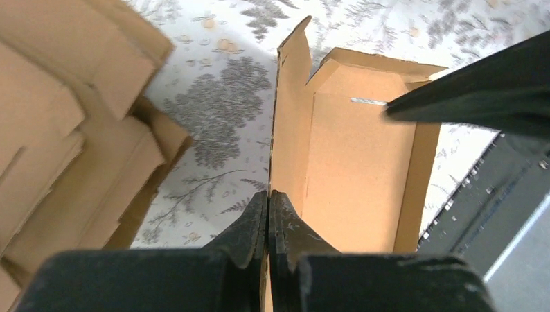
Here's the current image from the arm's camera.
**In this image, which is closer: the point at (441, 174) or the point at (74, 176)?**
The point at (74, 176) is nearer the lens.

**Which is farther away in this picture, the point at (400, 273) or the point at (526, 14)?**
The farther one is the point at (526, 14).

**Is it the point at (518, 209) or the point at (185, 288) that's closer to the camera?**
That's the point at (185, 288).

**Range to the point at (365, 35)? I need it in metres.**
Its depth is about 0.317 metres.

